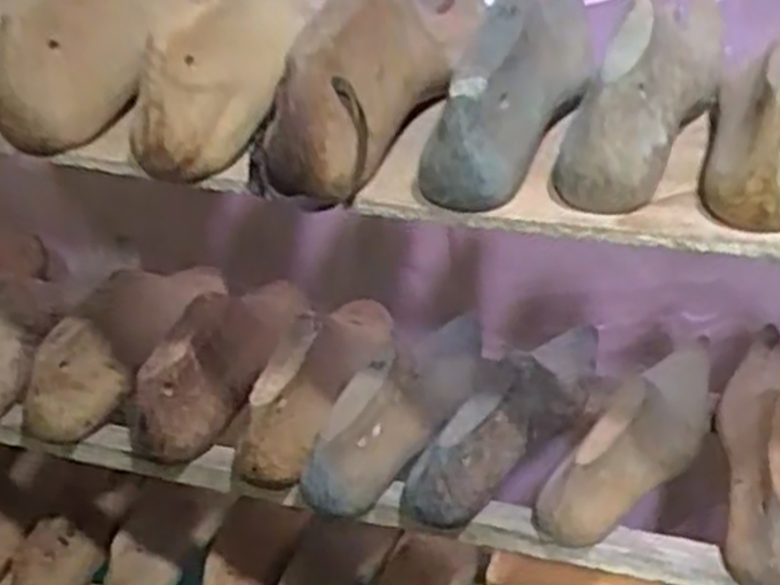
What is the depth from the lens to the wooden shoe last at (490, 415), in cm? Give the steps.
Edge pixels: (403, 514), (597, 330)
Physical size across the line of sight ≈ 19.4 cm
Size in pixels = √((597 − 403)² + (514 − 330)²) = 267 px
Focal length ≈ 900 px
Depth = focal length × physical size / size in pixels = 900 × 19.4 / 267 = 65.4 cm
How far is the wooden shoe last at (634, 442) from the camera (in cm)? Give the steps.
Edge pixels: (708, 340), (556, 543)
Physical size across the line of sight ≈ 18.2 cm
Size in pixels = √((708 − 556)² + (543 − 340)²) = 254 px
Depth = focal length × physical size / size in pixels = 900 × 18.2 / 254 = 64.5 cm
